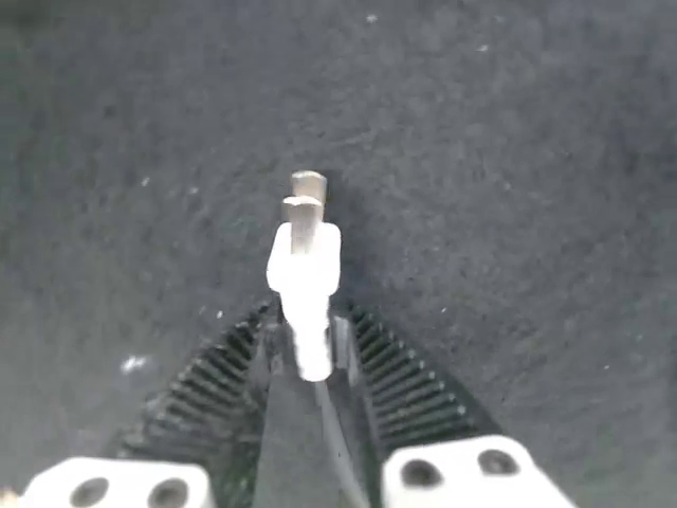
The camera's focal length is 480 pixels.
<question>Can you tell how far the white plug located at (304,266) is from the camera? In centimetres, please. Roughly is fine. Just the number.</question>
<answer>10</answer>
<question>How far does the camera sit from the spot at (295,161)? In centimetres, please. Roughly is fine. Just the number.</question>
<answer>11</answer>
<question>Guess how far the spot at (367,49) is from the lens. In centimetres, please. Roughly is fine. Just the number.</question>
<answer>10</answer>
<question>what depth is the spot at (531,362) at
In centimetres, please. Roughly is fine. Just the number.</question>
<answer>13</answer>
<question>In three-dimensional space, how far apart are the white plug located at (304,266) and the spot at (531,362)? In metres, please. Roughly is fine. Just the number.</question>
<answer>0.07</answer>
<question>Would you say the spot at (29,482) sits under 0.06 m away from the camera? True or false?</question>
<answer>false</answer>
